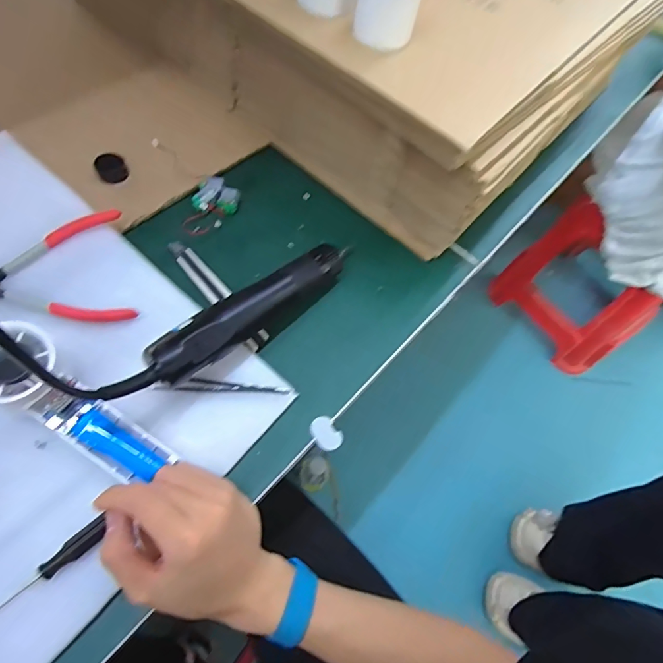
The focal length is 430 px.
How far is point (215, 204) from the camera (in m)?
0.442
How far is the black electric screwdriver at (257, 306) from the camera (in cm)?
36.7
